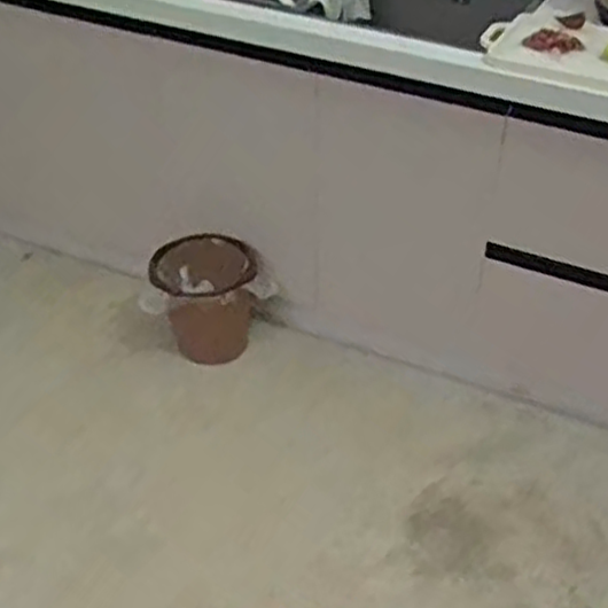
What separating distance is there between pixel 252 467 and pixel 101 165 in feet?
2.73

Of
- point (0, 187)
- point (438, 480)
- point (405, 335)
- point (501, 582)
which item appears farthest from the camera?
point (0, 187)

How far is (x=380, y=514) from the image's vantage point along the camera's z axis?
1638 mm

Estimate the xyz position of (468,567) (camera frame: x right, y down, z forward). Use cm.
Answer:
(31.6, 50.6, 153.6)

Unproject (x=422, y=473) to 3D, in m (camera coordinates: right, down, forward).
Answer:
(0.253, 0.360, 1.721)

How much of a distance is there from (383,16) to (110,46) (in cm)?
61.4

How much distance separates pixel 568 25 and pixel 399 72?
1.079ft

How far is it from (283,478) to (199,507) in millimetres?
180

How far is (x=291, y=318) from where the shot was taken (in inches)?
78.02

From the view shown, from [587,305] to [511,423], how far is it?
33.5cm

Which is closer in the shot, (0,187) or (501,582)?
(501,582)

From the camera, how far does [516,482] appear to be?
1.68 m

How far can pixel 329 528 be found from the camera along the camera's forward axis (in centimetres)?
159.8

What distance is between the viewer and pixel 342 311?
1921 millimetres

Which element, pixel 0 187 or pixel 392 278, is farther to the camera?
pixel 0 187

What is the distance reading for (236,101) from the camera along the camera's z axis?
172.1cm

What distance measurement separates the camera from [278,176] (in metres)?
1.79

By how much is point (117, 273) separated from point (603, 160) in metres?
1.30

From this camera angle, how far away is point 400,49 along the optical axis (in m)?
1.49

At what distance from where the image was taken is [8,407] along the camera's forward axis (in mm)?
1793

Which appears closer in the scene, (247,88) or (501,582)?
(501,582)

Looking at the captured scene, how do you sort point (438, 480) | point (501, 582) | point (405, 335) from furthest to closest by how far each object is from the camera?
1. point (405, 335)
2. point (438, 480)
3. point (501, 582)

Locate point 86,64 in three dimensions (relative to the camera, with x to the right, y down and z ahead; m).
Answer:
(-0.467, -0.517, 1.875)
